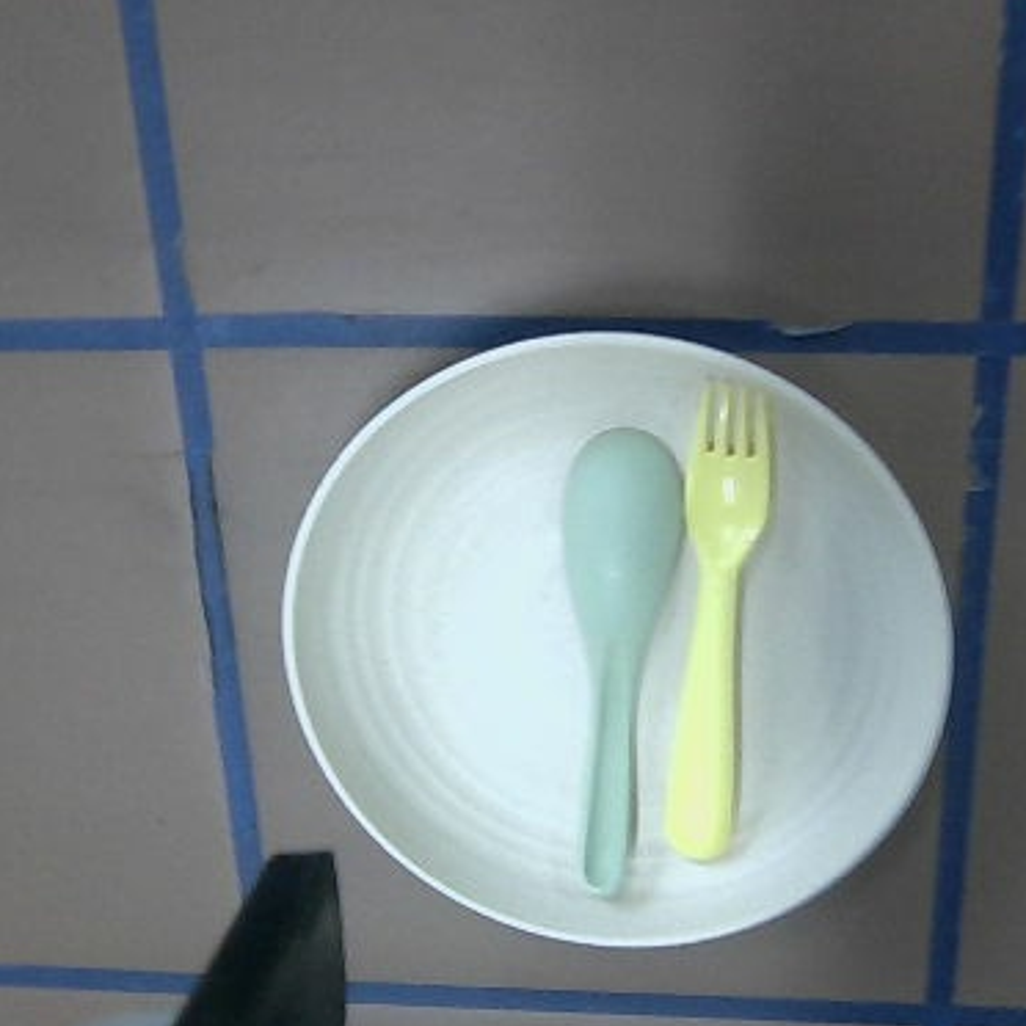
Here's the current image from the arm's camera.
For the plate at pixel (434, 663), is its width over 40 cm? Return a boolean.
false
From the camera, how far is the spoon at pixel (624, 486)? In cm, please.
approximately 38.5 cm
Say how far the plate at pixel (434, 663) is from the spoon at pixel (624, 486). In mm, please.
approximately 90 mm
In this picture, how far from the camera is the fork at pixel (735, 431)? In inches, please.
approximately 14.8 in
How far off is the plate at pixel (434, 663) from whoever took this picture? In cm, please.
approximately 41.9 cm
